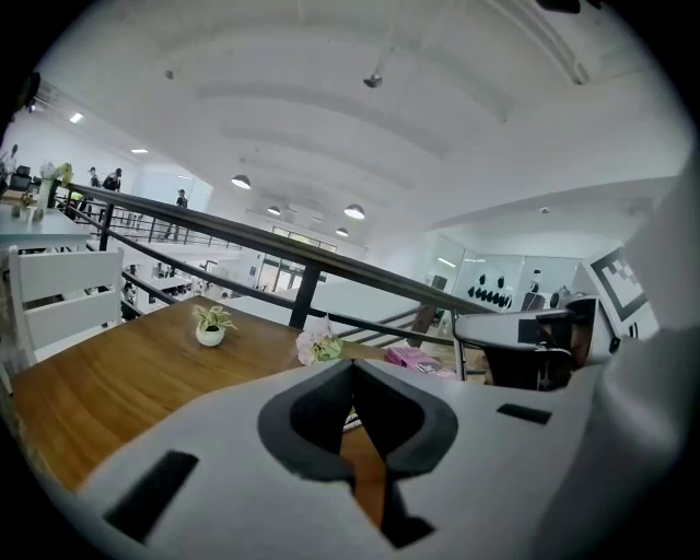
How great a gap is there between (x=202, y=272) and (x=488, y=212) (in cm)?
271.5

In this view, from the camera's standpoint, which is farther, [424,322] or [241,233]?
[424,322]

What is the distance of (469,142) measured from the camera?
1.87 metres

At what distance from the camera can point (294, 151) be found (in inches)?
135.08

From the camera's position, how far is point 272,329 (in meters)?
0.48

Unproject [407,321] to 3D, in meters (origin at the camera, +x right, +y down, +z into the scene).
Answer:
(0.866, 0.644, 2.316)

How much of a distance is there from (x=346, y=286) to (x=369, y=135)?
9.938ft

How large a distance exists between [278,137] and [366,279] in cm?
441.8

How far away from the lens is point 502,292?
8.741 feet

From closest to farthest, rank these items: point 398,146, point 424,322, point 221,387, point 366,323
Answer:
point 221,387
point 366,323
point 424,322
point 398,146

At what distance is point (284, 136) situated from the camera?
296.8 cm

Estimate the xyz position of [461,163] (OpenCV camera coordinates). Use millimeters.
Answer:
(1849, -1883, 2081)

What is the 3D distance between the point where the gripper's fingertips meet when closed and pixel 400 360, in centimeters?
46.1

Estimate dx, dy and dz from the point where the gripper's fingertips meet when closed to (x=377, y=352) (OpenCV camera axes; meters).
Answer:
(0.095, 0.213, 0.438)

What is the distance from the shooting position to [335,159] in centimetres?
351.8

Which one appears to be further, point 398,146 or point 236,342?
point 398,146

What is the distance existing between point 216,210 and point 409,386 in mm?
6130

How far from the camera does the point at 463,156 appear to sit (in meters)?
2.03

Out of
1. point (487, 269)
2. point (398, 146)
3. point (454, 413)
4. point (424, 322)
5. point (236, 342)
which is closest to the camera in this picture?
point (454, 413)

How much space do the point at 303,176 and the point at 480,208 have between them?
4384mm

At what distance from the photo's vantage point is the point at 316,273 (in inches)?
23.69

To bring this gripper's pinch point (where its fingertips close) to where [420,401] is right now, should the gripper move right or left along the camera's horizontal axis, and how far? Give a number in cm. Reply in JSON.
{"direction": "right", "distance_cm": 2.0}

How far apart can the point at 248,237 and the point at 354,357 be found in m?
0.54

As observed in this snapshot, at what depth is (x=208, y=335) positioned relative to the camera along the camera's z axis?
0.888ft

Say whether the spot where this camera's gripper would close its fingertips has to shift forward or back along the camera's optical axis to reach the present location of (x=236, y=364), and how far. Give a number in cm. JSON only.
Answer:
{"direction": "forward", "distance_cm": 16.6}

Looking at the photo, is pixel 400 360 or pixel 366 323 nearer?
pixel 400 360

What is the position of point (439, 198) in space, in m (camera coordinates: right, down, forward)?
(1.620, -1.420, 2.576)
